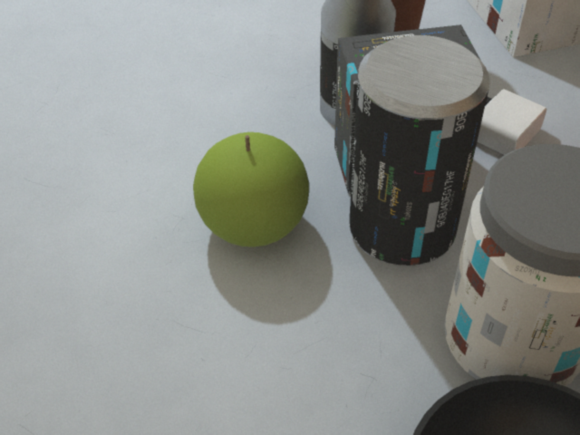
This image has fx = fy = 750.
**Compare the depth of the can seen at (x=414, y=146) and the charger seen at (x=509, y=121). Which is farther?
[A] the charger
[B] the can**
A

**What's the z-distance of pixel (x=478, y=406) from the camera?
[A] 20.0 cm
[B] 36.3 cm**
B

**how far is it the can seen at (x=414, y=146) to the charger seen at (x=509, y=121)
[A] 15.7 cm
[B] 34.5 cm
[C] 75.5 cm**
A

**what is distance of pixel (x=103, y=94) to the camera
[A] 56.1 cm
[B] 27.2 cm**
A

**what depth is pixel (x=426, y=259) at
[A] 44.0 cm
[B] 20.5 cm**
A

**If I'm looking through this camera, how far away is pixel (x=347, y=82)?
[A] 10.2 cm
[B] 21.2 cm
[C] 44.0 cm
[D] 4.9 cm**
C

**How far does the camera sit from pixel (x=62, y=299)?
[A] 43.6 cm
[B] 20.2 cm**
A

